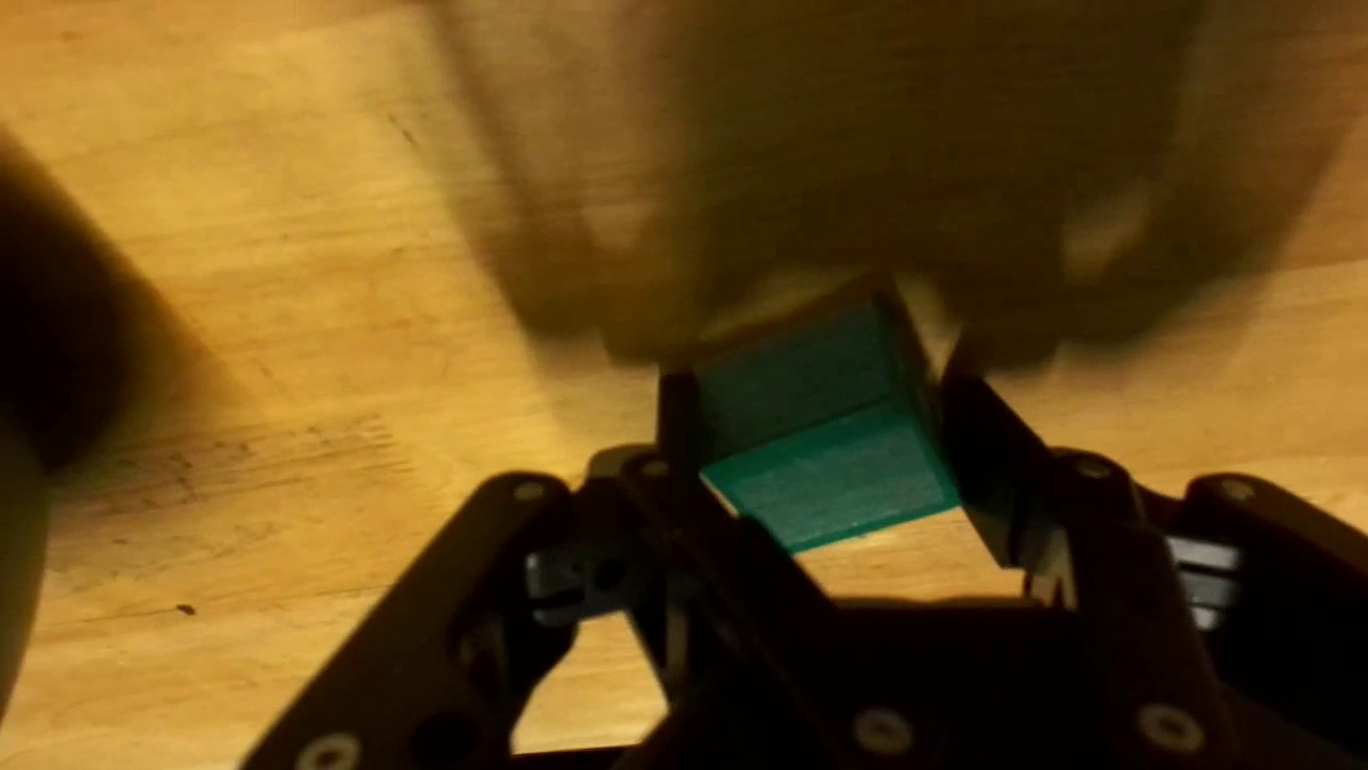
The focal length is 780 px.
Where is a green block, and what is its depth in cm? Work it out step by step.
Position in the image: (839, 477)
Endpoints: (788, 332), (848, 538)
Size in pixels = sqrt((848 - 788)^2 + (538 - 332)^2) = 215 px
Actual size: about 4.2 cm
Distance = focal length * actual size / size in pixels = 780 * 4.2 / 215 = 15.2 cm
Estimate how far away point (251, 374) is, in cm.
15.8
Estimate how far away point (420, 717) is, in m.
0.08
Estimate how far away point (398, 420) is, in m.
0.17
